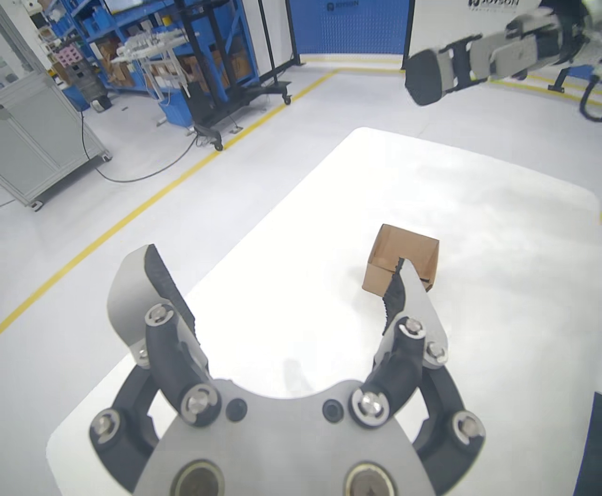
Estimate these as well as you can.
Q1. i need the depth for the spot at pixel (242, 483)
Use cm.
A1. About 4.8 centimetres.

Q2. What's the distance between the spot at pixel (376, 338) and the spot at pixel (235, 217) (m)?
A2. About 1.270 metres.

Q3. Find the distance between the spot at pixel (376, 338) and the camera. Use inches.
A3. About 13.1 inches.

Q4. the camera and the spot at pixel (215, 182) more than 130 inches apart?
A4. No.

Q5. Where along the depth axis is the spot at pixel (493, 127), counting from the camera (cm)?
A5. About 152.9 centimetres.

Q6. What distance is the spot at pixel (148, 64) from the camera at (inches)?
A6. About 100.4 inches.

